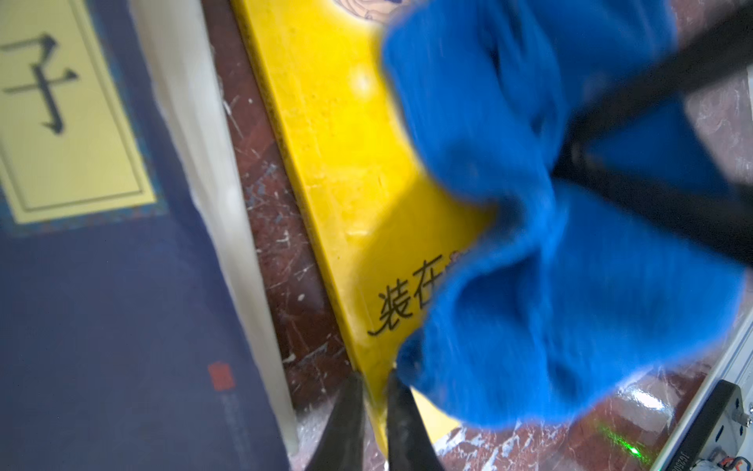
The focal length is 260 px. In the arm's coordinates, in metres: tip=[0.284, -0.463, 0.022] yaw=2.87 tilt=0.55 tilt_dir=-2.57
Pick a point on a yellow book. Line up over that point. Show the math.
Yellow book: at (346, 163)
Spot straight below the gripper: (373, 380)
Error right in the image ≈ -0.011 m
Error up in the image ≈ 0.072 m
Image right, in the arm's axes = (cos(yaw), sin(yaw)) = (cos(2.87), sin(2.87)) = (-0.963, 0.268)
Image up, in the arm's axes = (-sin(yaw), cos(yaw)) = (-0.268, -0.963)
Move = error right * image right + error up * image up = -0.011 * (-0.963, 0.268) + 0.072 * (-0.268, -0.963) = (-0.009, -0.072) m
Target = tip + move = (0.284, -0.463) + (-0.009, -0.072) = (0.275, -0.535) m
Length of the move = sqrt((-0.009)^2 + (-0.072)^2) = 0.073 m
Already lined up (within 0.02 m)? 0.073 >= 0.02, so no
